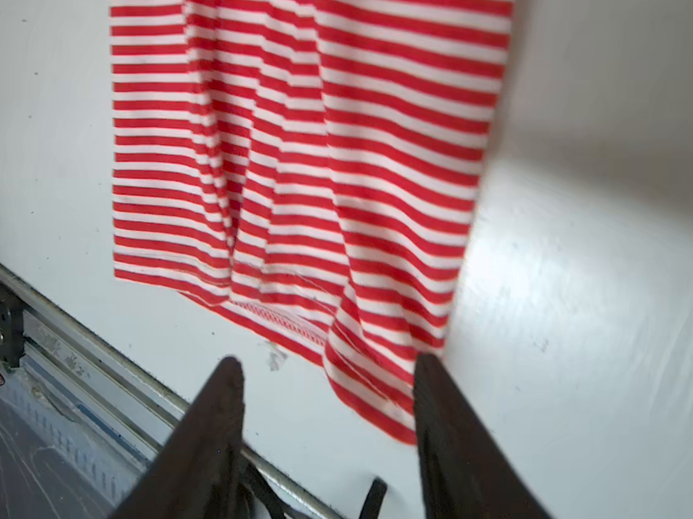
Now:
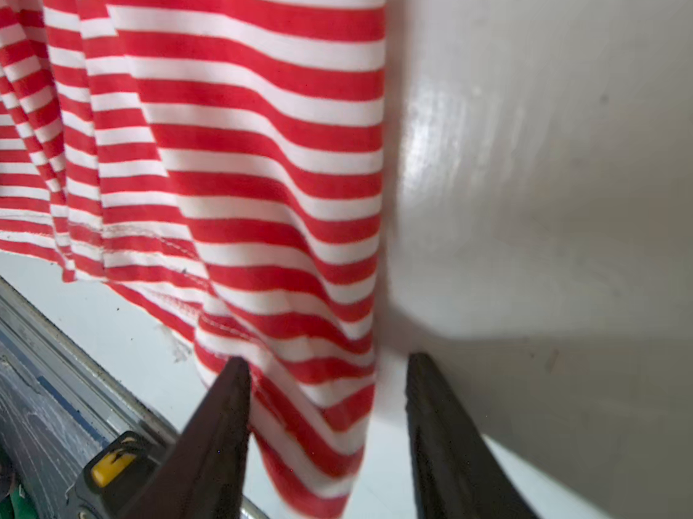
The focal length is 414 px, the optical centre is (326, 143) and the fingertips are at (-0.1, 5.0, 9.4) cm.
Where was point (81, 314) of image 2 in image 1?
[160, 339]
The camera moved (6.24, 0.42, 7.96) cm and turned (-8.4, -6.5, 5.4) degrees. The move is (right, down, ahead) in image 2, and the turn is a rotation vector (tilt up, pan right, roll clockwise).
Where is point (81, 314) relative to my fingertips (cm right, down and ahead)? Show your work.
Same point in image 1: (160, 339)
Lens distortion: small
With the camera's turn undone = (160, 339) rotated by (8.4, 6.5, -5.4) degrees = (234, 275)
Shift in x = 234 - 81 = 153 px
Pixels from centre = 234 - 326 = -92 px
Depth = (focal length × move right - pixels from centre × move ahead) / shift = (414 × 6.24 - (-92) × 7.96) / 153 = (2583.36 - (-732.32)) / 153 = 3315.68 / 153 = 21.7 cm
Right of the camera ≈ -13.0 cm
Down from the camera ≈ 8.4 cm
From the fingertips = (right, down, depth) - fingertips = (-13.0, 8.4, 21.7) - (-0.1, 5.0, 9.4) = (-12.9, 3.4, 12.3) cm
If I closed now, would that point be between the fingertips? no
